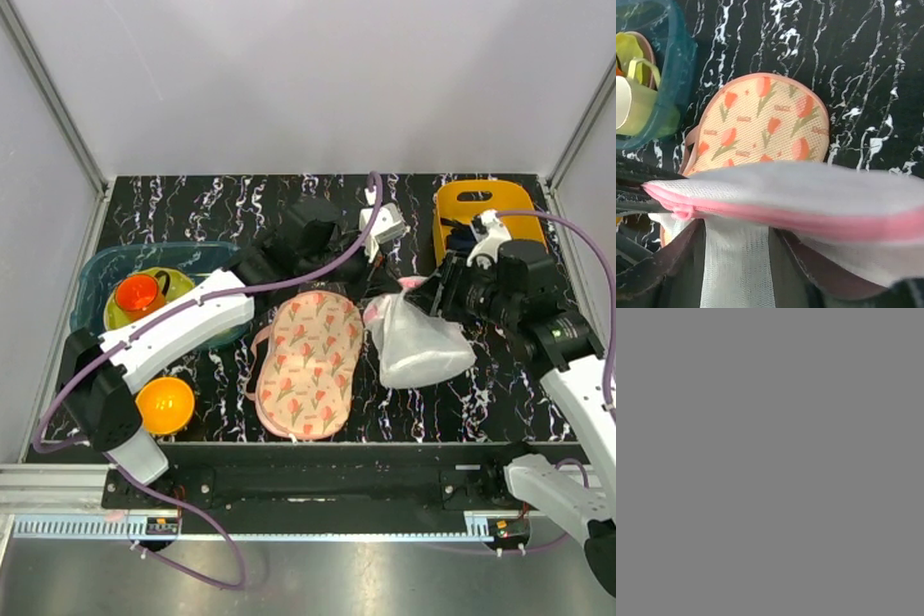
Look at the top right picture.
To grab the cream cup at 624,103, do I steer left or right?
left
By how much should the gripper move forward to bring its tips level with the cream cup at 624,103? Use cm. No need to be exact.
29
